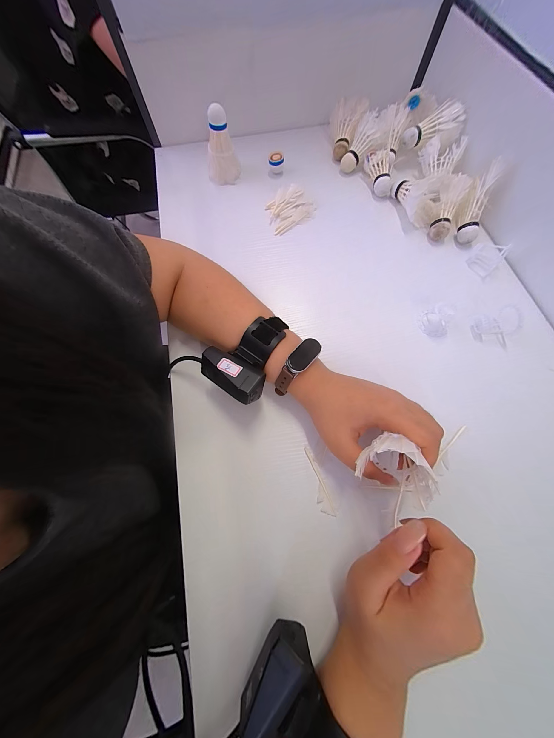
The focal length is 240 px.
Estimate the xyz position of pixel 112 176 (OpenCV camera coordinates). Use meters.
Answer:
(-0.530, -0.623, 0.772)

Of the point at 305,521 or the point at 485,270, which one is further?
the point at 485,270

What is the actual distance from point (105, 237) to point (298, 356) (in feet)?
0.656

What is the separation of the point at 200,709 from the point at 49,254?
377 millimetres

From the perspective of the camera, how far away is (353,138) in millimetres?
398

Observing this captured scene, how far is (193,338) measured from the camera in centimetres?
30.3

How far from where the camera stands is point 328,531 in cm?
23.5

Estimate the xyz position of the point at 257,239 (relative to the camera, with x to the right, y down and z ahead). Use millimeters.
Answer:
(-42, -279, 516)

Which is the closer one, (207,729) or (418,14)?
(207,729)

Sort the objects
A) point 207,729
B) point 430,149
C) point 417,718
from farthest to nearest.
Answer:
point 430,149 → point 417,718 → point 207,729

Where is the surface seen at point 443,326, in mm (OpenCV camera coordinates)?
(218, -56, 314)

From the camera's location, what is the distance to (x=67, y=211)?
198 mm

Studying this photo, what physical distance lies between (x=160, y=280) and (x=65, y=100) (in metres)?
0.911

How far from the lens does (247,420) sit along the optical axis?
0.922 feet

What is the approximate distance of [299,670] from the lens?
173 mm

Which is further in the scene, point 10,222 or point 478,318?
point 478,318

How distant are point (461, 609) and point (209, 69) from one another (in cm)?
84.4

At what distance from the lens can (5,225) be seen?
15.1 centimetres

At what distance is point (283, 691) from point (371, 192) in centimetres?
60.0

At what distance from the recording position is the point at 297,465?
26.2 cm

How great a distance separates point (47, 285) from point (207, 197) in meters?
0.363

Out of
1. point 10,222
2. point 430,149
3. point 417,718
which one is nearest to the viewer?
point 10,222

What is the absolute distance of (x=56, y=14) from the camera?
0.491 metres
